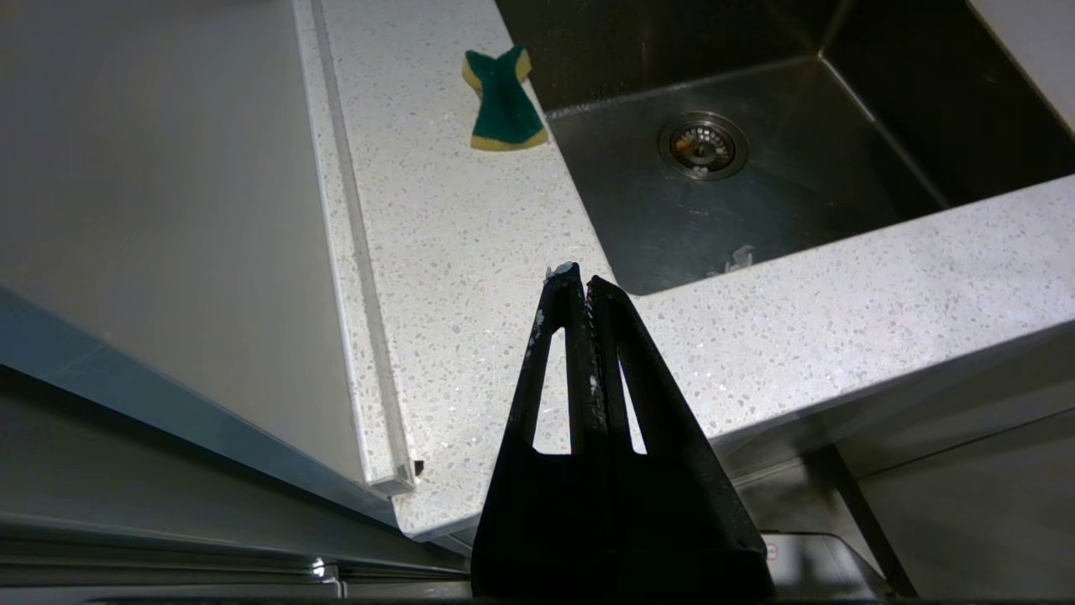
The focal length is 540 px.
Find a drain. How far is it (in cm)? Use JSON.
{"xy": [703, 141], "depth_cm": 73.2}
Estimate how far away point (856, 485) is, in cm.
110.1
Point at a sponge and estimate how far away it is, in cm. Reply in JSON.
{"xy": [509, 128], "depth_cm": 41.1}
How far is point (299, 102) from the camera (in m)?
0.323
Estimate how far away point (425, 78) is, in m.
0.431
